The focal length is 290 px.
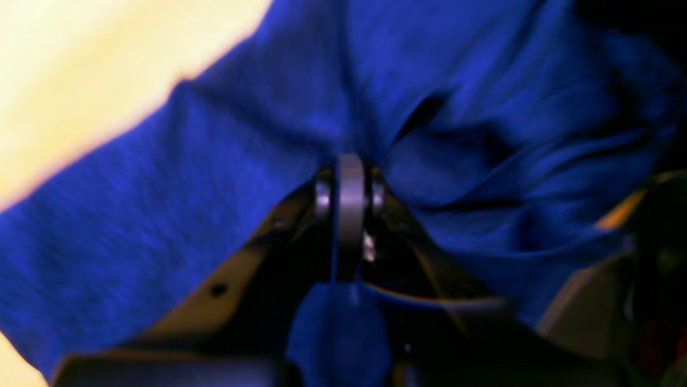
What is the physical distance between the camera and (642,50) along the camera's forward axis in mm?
191

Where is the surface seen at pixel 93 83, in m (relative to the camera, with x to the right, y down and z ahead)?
(-0.119, -0.053, 0.134)

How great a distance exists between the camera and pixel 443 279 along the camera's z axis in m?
0.064

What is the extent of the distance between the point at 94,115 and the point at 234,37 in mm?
74

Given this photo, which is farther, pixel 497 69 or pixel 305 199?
pixel 497 69

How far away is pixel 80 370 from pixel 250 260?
0.035 meters

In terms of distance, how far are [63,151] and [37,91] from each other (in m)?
0.031

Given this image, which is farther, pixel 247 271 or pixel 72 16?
pixel 72 16

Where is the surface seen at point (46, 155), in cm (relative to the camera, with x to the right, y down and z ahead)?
(-13.7, -1.9, 12.9)

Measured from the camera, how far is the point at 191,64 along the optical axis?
14.1 centimetres

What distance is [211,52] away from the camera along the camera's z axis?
14.2 cm

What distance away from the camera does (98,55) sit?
0.440ft

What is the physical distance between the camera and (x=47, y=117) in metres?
0.131

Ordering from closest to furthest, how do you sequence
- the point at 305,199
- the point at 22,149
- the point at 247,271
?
the point at 247,271, the point at 305,199, the point at 22,149

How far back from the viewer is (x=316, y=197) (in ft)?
0.309

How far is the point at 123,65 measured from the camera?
0.136 metres

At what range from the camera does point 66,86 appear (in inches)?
5.19

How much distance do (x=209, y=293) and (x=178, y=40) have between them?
0.136 metres

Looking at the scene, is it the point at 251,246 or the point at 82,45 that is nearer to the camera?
the point at 251,246

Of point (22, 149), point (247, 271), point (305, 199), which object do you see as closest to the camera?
point (247, 271)

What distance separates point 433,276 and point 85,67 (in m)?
0.175

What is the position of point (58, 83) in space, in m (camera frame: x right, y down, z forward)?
(-0.134, -0.052, 0.132)

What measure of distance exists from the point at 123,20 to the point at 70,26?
2.3 centimetres
